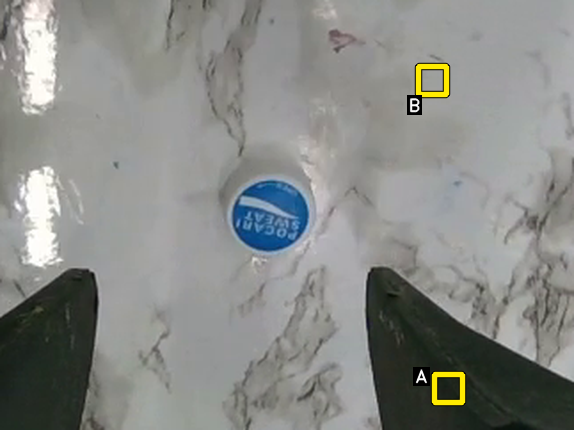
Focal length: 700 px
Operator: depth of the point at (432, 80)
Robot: 0.226 m.
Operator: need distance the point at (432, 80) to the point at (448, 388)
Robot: 0.157 m.
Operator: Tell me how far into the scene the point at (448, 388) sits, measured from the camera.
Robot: 0.085 m.
